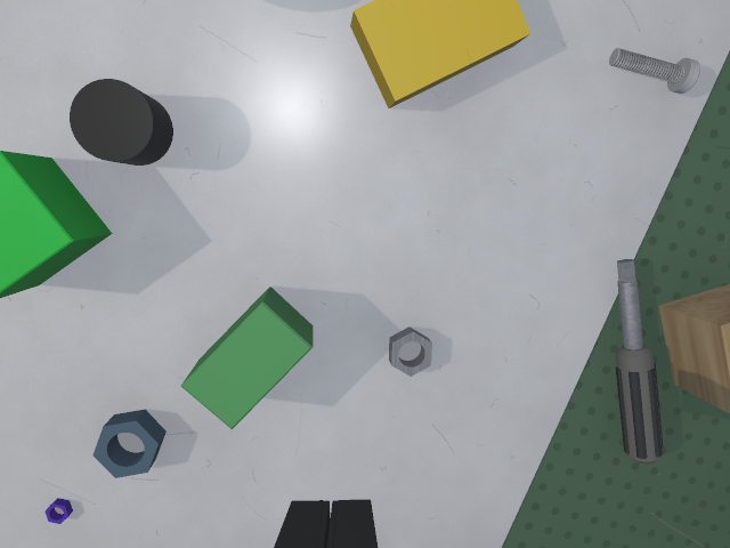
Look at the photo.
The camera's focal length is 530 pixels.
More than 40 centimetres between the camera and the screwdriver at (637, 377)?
No.

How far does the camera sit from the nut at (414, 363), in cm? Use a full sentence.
Seen from the camera, the nut at (414, 363) lies at a depth of 25.9 centimetres.

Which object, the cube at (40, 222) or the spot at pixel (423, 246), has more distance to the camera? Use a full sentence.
Comparing the cube at (40, 222) with the spot at pixel (423, 246), the object at greater depth is the spot at pixel (423, 246).

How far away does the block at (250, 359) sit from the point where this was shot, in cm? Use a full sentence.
From the viewpoint of this photo, the block at (250, 359) is 21.8 centimetres away.

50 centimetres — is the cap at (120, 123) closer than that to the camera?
Yes.

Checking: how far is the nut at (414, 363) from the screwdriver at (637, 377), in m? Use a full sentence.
The distance separating the nut at (414, 363) and the screwdriver at (637, 377) is roughly 0.108 metres.

